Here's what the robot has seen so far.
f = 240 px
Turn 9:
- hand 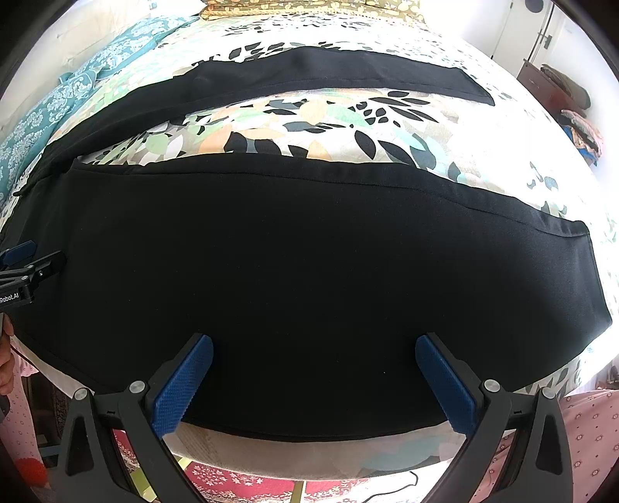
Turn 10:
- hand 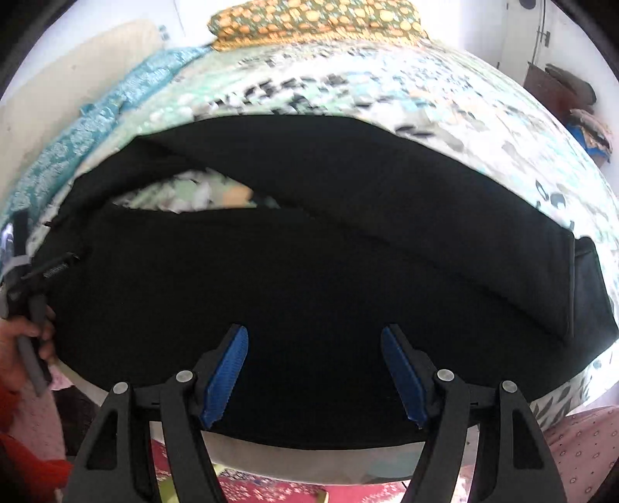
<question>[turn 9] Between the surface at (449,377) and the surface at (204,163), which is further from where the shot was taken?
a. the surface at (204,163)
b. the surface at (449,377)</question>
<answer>a</answer>
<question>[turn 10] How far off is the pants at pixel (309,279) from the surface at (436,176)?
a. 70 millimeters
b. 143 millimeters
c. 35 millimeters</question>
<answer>b</answer>
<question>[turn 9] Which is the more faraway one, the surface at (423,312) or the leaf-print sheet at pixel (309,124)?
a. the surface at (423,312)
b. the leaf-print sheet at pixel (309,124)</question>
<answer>b</answer>
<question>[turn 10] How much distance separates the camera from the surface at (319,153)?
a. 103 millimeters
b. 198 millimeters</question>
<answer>b</answer>
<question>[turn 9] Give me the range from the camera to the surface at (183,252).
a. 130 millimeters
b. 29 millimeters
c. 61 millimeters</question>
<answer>a</answer>
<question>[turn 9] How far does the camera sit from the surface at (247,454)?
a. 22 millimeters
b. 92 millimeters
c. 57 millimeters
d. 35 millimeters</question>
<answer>b</answer>
